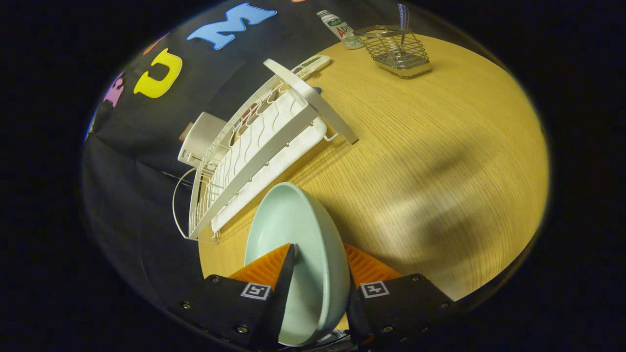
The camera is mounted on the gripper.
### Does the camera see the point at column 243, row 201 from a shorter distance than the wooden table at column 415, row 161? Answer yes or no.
No

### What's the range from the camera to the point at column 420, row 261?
Roughly 9.9 cm

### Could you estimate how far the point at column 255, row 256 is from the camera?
Roughly 19.9 cm

